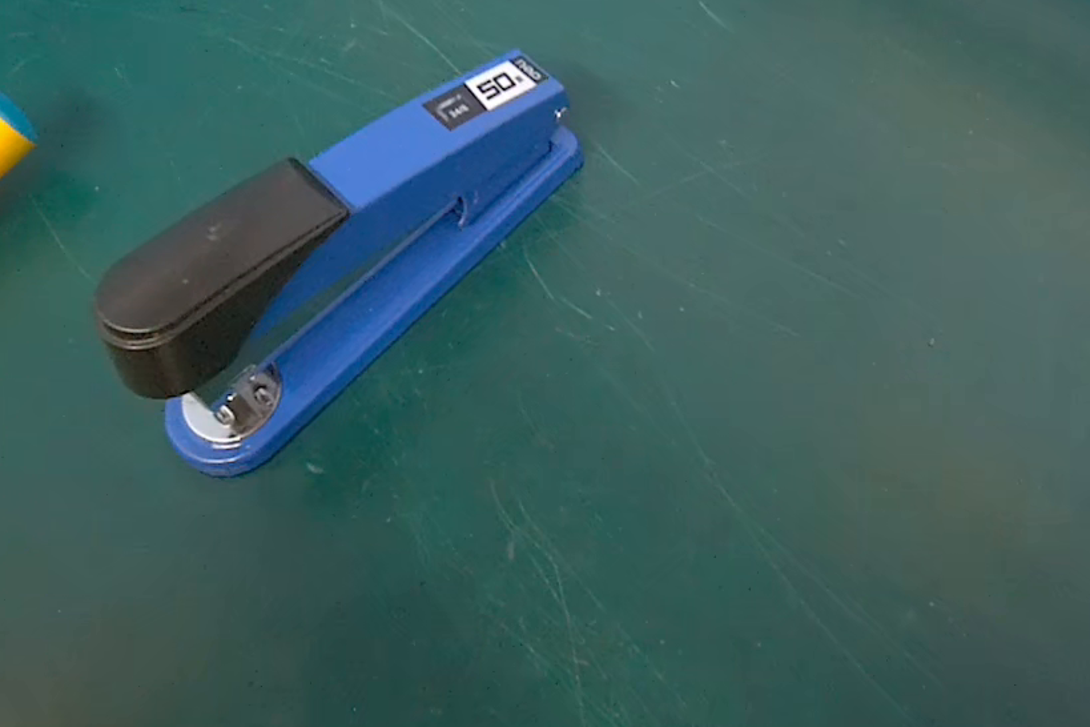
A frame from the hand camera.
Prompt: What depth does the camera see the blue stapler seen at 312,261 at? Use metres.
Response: 0.234

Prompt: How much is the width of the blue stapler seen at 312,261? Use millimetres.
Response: 58

